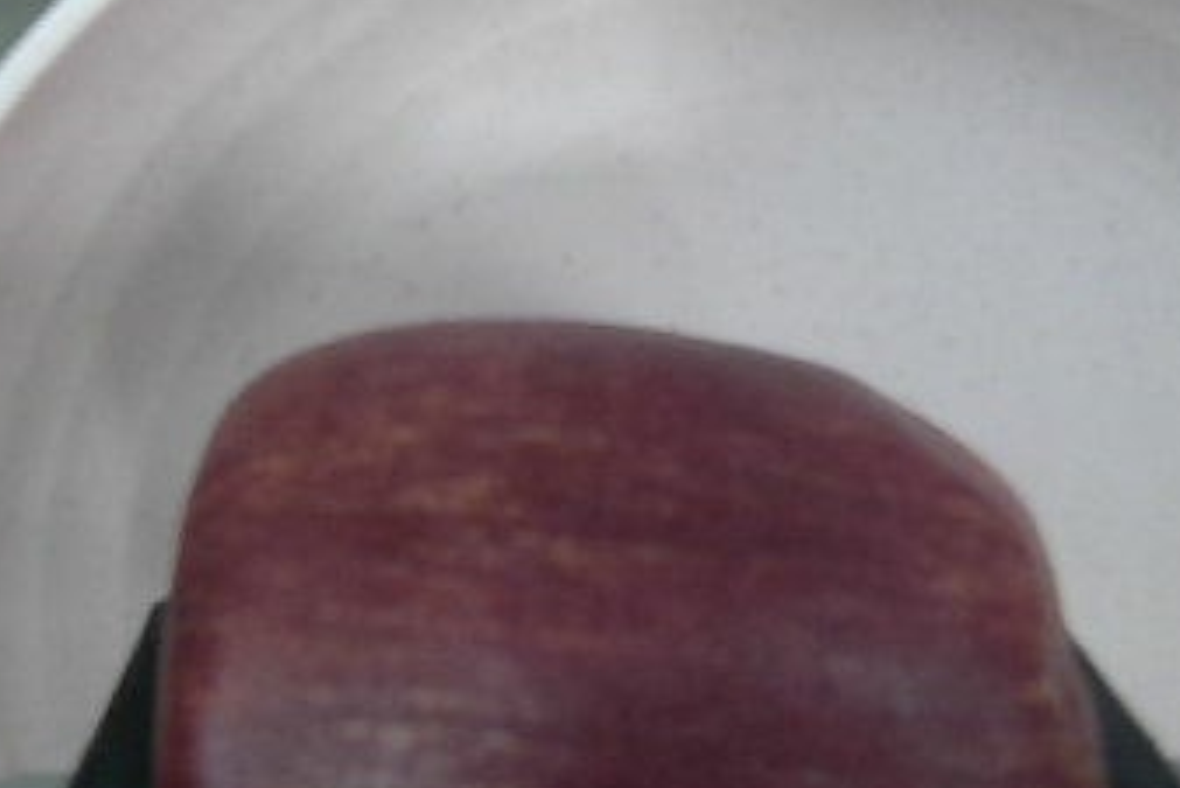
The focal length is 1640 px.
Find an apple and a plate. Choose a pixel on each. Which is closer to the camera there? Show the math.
Apple: pixel (632, 744), depth ~ 10.6 cm
Plate: pixel (1034, 33), depth ~ 15.5 cm
Compare the depths: 10.6 < 15.5
Closer to the camera: apple
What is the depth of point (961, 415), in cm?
17.0
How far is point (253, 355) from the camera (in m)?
0.165
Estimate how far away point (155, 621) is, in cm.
13.5
